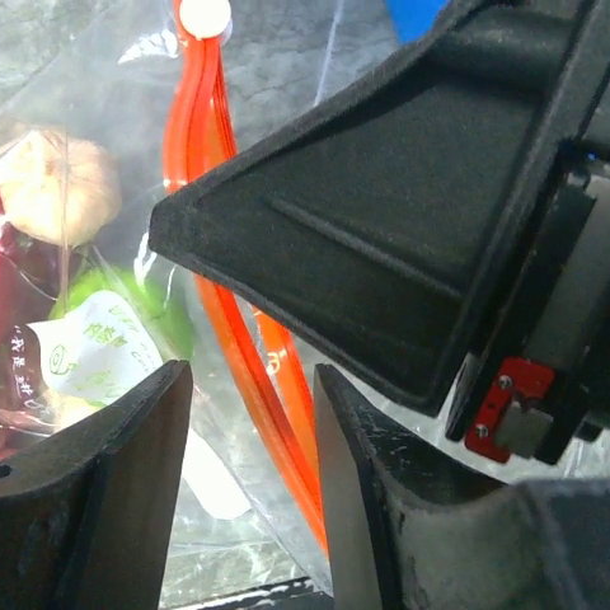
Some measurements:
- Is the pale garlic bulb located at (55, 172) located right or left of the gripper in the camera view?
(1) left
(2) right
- (1) left
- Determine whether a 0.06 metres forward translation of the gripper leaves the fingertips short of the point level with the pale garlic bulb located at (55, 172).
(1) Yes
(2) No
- (1) Yes
